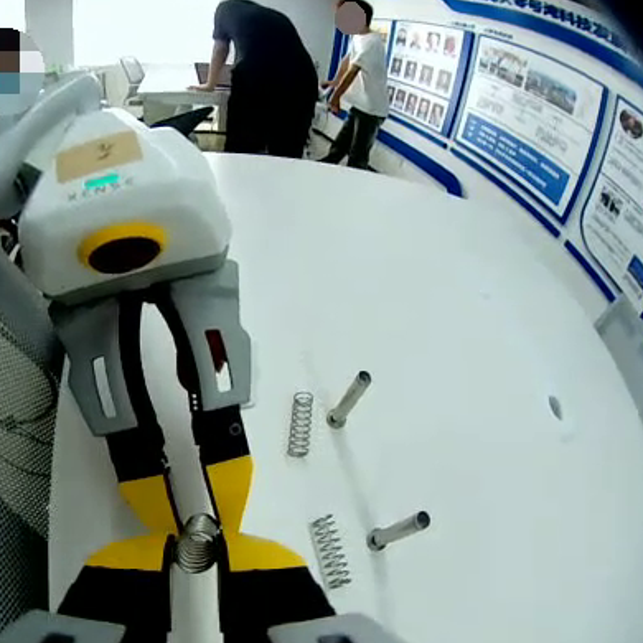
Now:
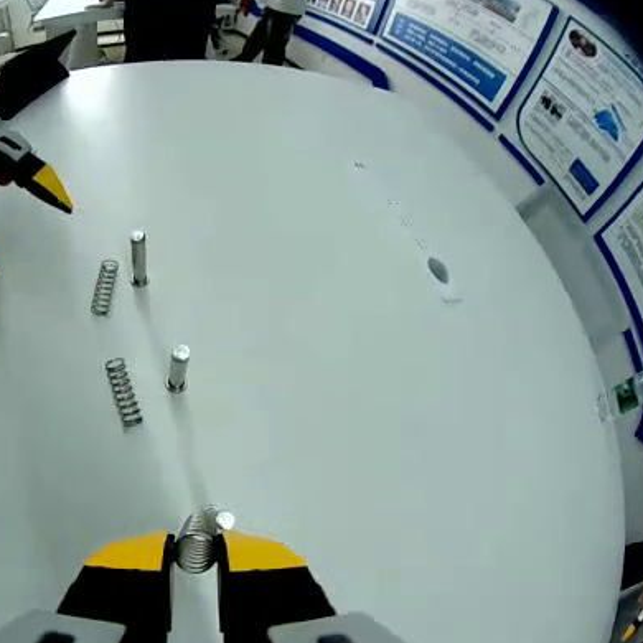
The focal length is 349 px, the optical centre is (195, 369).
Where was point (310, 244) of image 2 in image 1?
[469, 387]
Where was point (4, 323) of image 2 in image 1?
[174, 448]
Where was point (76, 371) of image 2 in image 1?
[272, 523]
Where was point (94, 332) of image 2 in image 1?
[291, 477]
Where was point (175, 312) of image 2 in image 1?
[372, 460]
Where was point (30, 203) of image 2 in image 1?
hidden
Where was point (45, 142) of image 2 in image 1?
hidden
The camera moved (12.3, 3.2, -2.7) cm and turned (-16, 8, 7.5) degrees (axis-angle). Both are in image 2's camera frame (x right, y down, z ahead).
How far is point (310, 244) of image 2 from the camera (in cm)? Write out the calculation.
Match in image 1: (469, 387)
Lens distortion: too large to triangulate
Depth by eye ≈ 34.4 cm
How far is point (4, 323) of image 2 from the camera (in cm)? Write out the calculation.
Match in image 1: (174, 448)
Lens distortion: too large to triangulate
Depth by eye ≈ 27.5 cm
